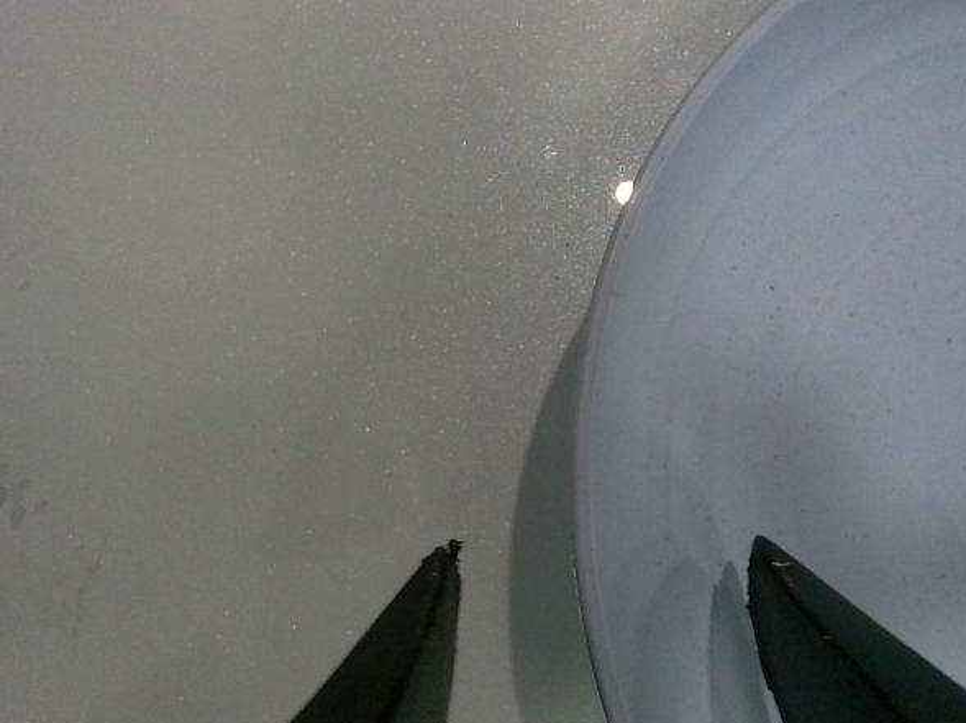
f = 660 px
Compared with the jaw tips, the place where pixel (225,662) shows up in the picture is lower.
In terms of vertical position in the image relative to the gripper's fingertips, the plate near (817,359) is further up.
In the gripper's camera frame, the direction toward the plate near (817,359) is up.
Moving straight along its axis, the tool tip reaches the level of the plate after 28 millimetres.
